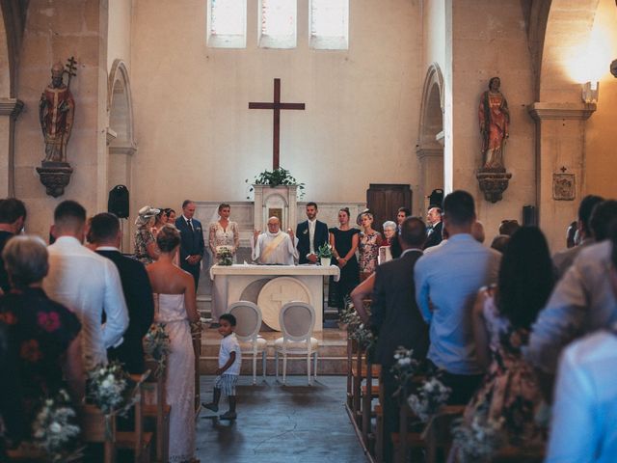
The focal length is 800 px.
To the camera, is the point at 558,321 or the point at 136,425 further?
the point at 136,425

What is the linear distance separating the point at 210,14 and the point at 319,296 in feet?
25.6

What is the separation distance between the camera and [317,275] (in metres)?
9.95

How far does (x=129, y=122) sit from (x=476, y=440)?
13.0 meters

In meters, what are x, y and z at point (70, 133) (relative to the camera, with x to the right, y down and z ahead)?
(-2.95, -1.21, 9.96)

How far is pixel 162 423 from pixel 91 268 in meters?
1.30

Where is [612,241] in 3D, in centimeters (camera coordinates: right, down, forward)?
(70, 2, 185)

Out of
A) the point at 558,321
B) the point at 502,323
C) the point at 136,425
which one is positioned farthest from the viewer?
the point at 136,425

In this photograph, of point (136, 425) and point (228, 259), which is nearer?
point (136, 425)

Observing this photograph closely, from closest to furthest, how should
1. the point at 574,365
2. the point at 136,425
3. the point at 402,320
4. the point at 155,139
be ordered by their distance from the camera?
the point at 574,365
the point at 136,425
the point at 402,320
the point at 155,139

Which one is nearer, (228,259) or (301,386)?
(301,386)

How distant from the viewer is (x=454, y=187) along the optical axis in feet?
32.4

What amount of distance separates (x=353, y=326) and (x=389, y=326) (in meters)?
1.70

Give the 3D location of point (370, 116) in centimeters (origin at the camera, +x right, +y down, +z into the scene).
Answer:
(120, -222, 1544)

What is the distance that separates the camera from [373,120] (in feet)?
50.7

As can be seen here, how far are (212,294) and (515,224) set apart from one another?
5000 mm

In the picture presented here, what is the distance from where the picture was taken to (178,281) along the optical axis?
5.04 meters

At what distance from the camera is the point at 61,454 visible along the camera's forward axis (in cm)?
306

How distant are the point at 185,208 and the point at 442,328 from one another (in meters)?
7.56

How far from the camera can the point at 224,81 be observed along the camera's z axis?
50.4ft

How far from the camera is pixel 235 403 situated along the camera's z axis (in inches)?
271

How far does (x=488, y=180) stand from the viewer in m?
9.73

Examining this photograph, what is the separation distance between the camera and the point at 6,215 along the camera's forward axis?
4.87 meters
